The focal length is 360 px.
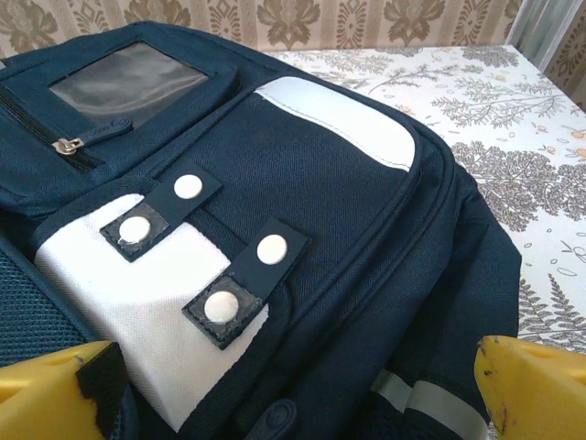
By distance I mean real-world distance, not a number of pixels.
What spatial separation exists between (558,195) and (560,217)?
0.85 inches

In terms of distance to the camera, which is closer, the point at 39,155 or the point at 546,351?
the point at 546,351

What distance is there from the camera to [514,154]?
271 millimetres

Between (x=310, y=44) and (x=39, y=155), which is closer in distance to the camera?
(x=39, y=155)

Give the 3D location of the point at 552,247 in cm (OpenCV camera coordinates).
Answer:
(15.5, 1.7, 21.3)

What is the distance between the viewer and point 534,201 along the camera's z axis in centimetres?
23.8

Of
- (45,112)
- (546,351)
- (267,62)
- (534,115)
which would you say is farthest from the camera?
(534,115)

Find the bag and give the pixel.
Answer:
[320, 184]

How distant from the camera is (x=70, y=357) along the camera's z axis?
0.08 m

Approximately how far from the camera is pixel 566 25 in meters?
0.38

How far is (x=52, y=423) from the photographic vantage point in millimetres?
67

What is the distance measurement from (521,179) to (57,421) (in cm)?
28.6

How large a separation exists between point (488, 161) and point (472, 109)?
71mm

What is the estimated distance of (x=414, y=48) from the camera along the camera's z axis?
1.277 feet

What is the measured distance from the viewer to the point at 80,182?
0.17 m

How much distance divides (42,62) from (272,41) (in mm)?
242

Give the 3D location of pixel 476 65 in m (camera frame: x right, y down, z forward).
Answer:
(0.186, -0.159, 0.365)

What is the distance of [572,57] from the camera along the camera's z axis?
14.67 inches
